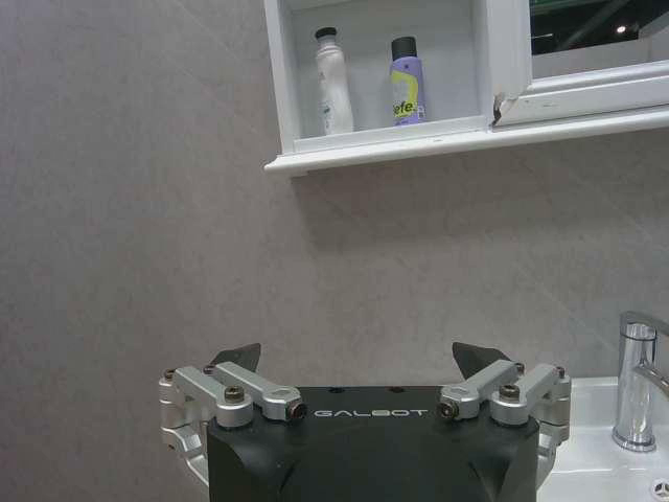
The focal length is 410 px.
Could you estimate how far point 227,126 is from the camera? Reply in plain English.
It's about 671 mm away.
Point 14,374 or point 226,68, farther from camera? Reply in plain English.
Point 14,374 is the farther one.
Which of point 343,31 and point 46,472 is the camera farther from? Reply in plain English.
Point 46,472 is the more distant one.
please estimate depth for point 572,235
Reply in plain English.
Estimated at 615 mm.
